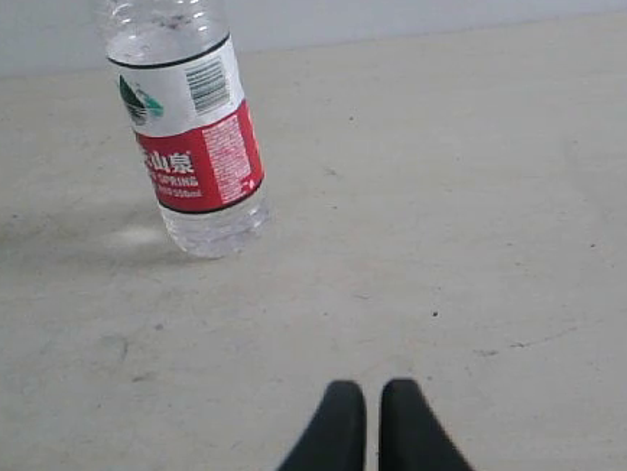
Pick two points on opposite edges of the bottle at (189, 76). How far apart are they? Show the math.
Actual size ≈ 6.2 cm
Opposite edges: (121, 99), (235, 62)
Apparent size = sqrt((235 - 121)^2 + (99 - 62)^2) = 120 px
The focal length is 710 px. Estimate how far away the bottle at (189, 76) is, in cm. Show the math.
Depth = focal length * actual size / apparent size = 710 * 6.2 / 120 = 36.7 cm
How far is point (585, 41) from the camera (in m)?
0.601
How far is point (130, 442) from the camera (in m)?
0.326
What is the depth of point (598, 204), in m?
0.424
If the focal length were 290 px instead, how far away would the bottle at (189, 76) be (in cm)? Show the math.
Depth = focal length * actual size / apparent size = 290 * 6.2 / 120 = 15.0 cm
